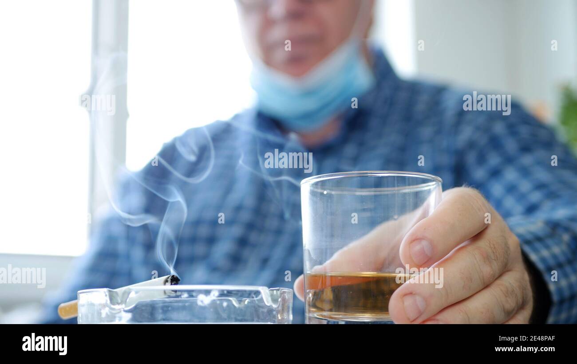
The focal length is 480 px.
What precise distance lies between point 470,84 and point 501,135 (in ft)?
5.06

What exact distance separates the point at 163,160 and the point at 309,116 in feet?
1.04

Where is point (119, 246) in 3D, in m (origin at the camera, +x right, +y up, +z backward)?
(-0.33, -0.12, -0.93)

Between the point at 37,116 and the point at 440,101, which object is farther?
the point at 440,101

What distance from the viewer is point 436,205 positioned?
1.07 feet

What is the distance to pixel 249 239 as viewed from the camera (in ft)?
2.84

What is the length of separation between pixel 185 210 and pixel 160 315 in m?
0.62

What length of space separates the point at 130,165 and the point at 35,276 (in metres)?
0.24

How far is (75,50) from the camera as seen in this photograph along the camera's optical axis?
0.80 meters

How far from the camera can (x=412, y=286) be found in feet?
0.95

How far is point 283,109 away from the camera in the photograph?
82cm

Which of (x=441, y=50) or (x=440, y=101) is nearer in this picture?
(x=440, y=101)

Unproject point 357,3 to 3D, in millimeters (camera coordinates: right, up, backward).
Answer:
(128, 335, -897)

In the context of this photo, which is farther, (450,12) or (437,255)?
(450,12)

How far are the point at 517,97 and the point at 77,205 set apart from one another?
208 cm

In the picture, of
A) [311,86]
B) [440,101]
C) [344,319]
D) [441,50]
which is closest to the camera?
[344,319]

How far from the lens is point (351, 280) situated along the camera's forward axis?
302 mm

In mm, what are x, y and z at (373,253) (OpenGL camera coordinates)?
(54, -45, -302)

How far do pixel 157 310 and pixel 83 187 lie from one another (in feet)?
1.89

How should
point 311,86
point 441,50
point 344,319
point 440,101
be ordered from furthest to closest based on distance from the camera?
point 441,50 → point 440,101 → point 311,86 → point 344,319

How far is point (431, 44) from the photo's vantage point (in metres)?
2.27

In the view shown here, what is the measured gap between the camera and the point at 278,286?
0.79m

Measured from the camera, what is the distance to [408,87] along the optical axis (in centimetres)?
109
